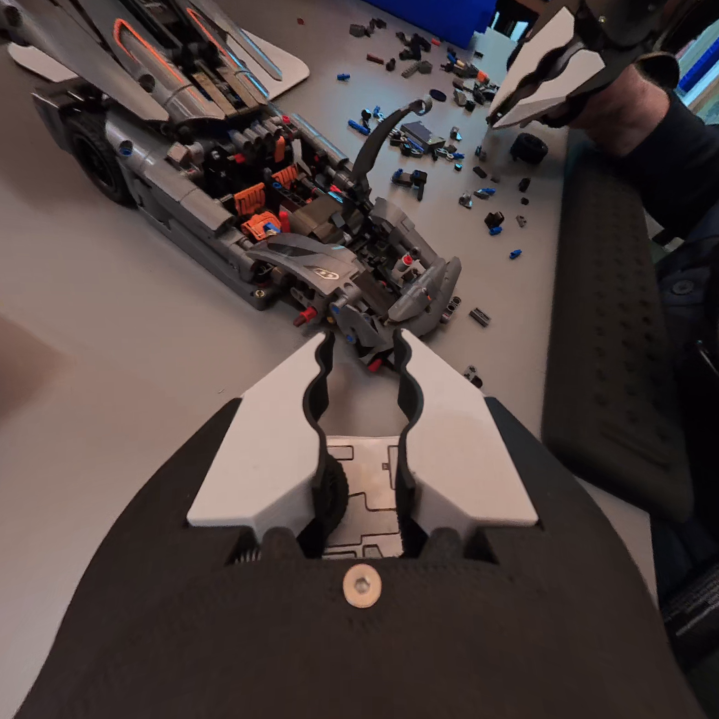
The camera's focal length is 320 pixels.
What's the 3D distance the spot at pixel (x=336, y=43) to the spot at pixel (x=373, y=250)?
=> around 16.4 inches
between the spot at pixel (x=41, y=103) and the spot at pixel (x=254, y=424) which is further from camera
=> the spot at pixel (x=41, y=103)
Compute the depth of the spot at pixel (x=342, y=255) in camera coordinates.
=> around 6.8 inches
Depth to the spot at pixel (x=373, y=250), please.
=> around 8.2 inches
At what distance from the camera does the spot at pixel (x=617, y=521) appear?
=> around 7.5 inches
